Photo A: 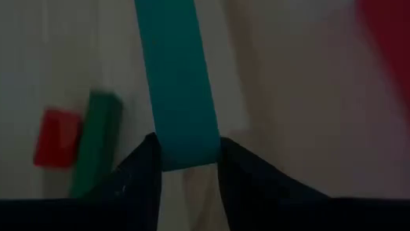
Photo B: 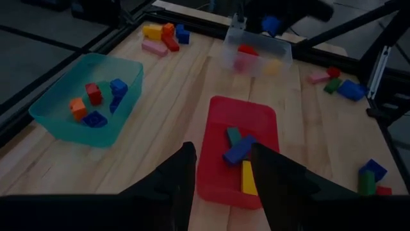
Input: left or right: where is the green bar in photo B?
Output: right
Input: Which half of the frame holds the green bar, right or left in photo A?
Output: left
